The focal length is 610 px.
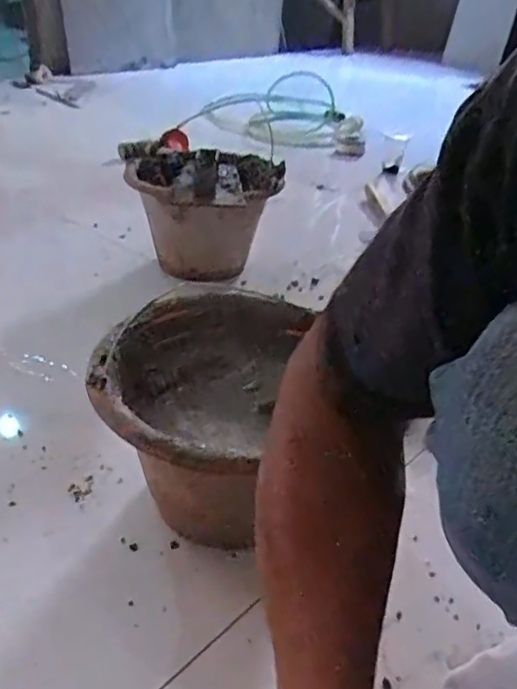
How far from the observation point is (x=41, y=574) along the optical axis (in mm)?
528

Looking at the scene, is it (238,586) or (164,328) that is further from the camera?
(164,328)

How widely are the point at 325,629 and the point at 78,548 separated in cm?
34.1

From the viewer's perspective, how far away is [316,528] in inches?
12.13

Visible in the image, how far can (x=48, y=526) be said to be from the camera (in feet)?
1.89

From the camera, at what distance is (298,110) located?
245.0 cm

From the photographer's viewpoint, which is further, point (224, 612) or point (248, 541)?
point (248, 541)

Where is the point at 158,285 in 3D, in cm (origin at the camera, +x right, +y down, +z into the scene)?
(-18.6, -10.8, 114.2)

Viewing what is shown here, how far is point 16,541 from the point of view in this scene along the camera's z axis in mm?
555

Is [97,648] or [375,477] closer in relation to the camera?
[375,477]

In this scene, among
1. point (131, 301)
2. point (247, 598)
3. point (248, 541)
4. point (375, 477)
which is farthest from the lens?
point (131, 301)

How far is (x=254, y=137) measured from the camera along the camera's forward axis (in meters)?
2.22

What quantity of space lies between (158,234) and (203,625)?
0.71m

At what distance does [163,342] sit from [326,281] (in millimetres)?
575

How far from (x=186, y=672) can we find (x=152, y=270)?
31.23 inches

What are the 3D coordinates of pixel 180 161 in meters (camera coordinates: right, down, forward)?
(-0.134, -0.310, 1.063)

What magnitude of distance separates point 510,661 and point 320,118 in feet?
7.34

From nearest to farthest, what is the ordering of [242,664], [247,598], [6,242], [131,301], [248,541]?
[242,664] → [247,598] → [248,541] → [131,301] → [6,242]

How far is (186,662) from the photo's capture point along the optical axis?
47.0cm

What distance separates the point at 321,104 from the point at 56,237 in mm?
1506

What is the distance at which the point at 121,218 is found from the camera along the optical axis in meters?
1.31

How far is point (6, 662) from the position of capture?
1.483 ft

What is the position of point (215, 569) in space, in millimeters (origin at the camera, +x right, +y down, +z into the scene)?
(-39, 206, 546)
